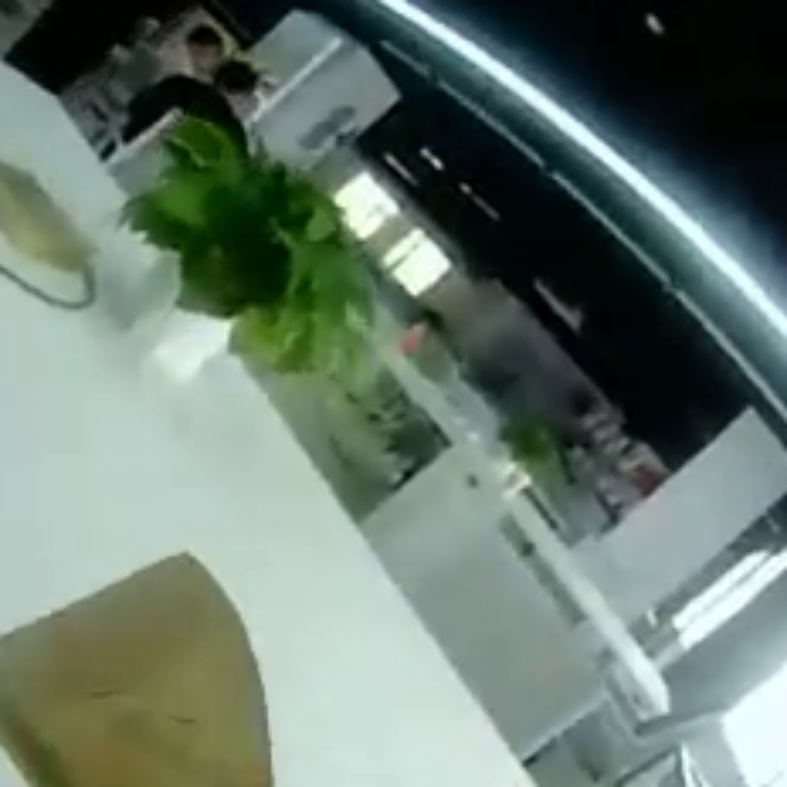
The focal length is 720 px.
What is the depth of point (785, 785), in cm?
197.2
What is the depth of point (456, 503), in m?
1.171
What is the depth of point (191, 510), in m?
0.733
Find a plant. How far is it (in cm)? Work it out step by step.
Location: (273, 262)
Endpoints: (214, 315), (308, 185)
Apparent size = √((308 − 214)² + (315 − 185)²) = 160 px
Actual size ≈ 18.8 cm
Depth = focal length × actual size / apparent size = 720 × 18.8 / 160 = 84.6 cm
